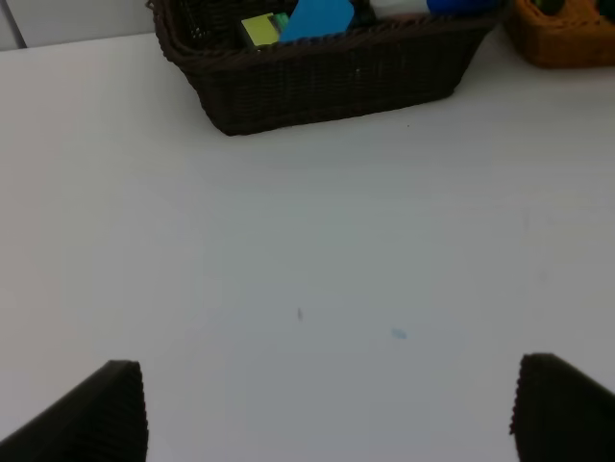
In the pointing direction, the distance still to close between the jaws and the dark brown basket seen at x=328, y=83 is 40 cm.
